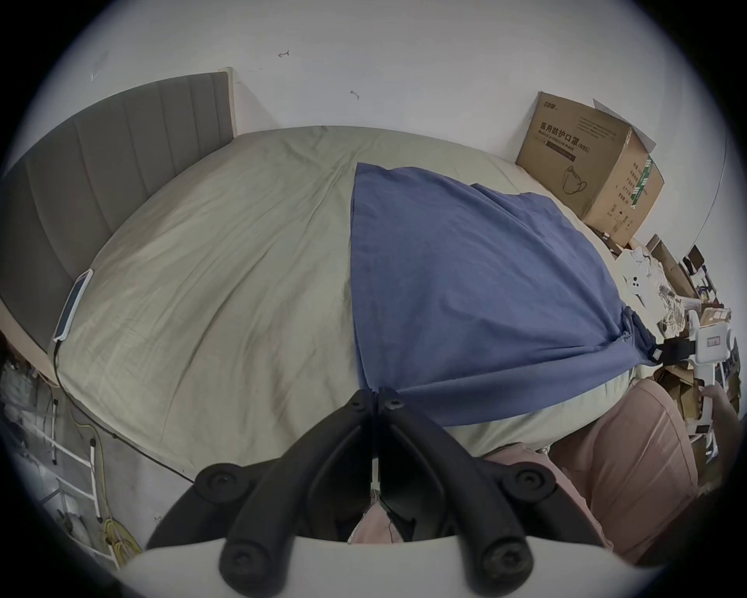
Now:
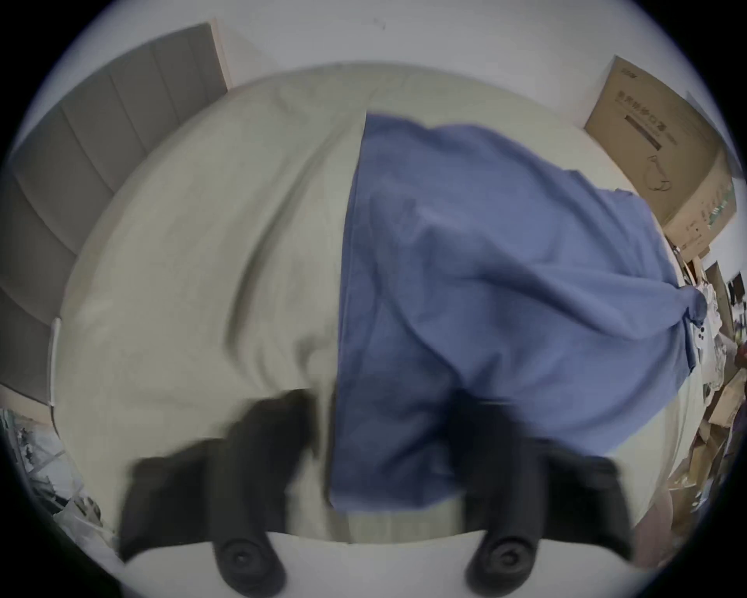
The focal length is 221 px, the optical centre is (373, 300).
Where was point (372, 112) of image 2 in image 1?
[357, 163]
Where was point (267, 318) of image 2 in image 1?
[326, 232]
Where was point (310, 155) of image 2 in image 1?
[330, 182]
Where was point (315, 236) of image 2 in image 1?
[342, 210]
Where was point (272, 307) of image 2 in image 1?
[328, 229]
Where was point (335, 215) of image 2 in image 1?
[349, 204]
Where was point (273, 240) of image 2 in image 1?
[323, 210]
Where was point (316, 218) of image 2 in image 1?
[341, 205]
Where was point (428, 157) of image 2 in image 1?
[388, 185]
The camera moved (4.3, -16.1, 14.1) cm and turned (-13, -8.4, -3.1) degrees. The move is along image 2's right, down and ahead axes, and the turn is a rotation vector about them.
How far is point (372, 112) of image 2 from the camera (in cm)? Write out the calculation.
Same point in image 1: (357, 163)
Lens distortion: too large to triangulate
Estimated depth ≈ 21.4 cm
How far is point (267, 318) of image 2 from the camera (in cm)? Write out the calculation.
Same point in image 1: (326, 232)
Lens distortion: too large to triangulate
Estimated depth ≈ 11.3 cm
